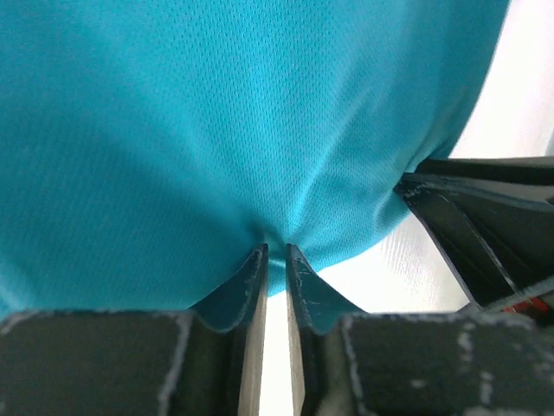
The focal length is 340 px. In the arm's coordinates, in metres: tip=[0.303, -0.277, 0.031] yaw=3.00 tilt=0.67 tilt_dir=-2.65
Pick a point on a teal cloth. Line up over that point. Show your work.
Teal cloth: pixel (217, 113)
Going straight down, the gripper lands at: (270, 249)
Gap right in the picture ≈ -0.020 m
Gap up in the picture ≈ 0.064 m
Picture right, in the arm's axes = (cos(yaw), sin(yaw)) = (cos(3.00), sin(3.00)) = (-0.990, 0.141)
Picture up, in the arm's axes = (-sin(yaw), cos(yaw)) = (-0.141, -0.990)
Move = gap right · picture right + gap up · picture up = -0.020 · (-0.990, 0.141) + 0.064 · (-0.141, -0.990) = (0.011, -0.066) m
Goal = tip + move = (0.303, -0.277) + (0.011, -0.066) = (0.314, -0.343) m
Length of the move = √(0.011² + (-0.066)²) = 0.067 m
Already lined up (within 0.02 m)? 0.067 ≥ 0.02, so no
